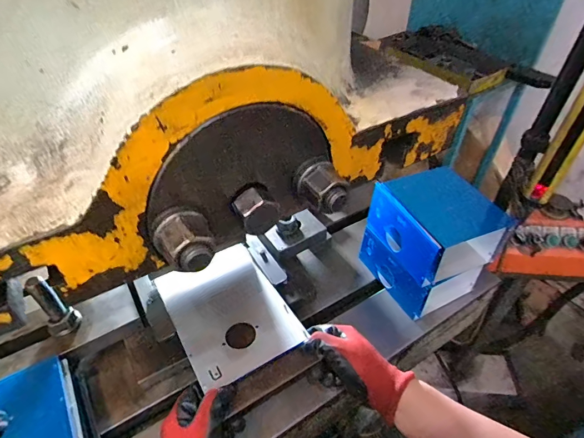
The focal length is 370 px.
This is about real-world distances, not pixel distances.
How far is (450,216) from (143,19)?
521 millimetres

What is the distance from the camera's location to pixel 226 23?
8.90 inches

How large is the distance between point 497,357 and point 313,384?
4.340 ft

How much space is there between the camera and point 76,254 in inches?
8.80

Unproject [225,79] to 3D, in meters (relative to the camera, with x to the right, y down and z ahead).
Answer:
(-0.037, -0.079, 0.211)

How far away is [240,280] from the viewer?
56.2 centimetres

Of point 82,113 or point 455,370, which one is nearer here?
point 82,113

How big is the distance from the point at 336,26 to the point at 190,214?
189 millimetres

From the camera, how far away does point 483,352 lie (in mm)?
1494

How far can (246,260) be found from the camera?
1.963ft

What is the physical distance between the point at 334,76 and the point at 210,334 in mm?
356

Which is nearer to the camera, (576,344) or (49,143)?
(49,143)

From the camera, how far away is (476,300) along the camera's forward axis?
638mm

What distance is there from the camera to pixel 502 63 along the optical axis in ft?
4.932

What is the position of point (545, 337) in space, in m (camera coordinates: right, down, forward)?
(1.076, 0.504, 1.578)

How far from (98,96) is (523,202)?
2.047ft

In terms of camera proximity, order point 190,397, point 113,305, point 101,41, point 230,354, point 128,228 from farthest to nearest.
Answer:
1. point 113,305
2. point 230,354
3. point 190,397
4. point 128,228
5. point 101,41

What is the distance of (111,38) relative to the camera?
207mm

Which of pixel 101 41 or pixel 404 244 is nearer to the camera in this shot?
pixel 101 41

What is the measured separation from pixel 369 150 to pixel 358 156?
1.1cm

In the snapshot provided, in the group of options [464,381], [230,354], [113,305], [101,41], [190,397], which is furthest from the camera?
[464,381]

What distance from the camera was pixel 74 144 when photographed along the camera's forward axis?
0.224 m

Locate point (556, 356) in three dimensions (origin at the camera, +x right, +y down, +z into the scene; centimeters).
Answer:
(110.1, 57.0, 154.7)
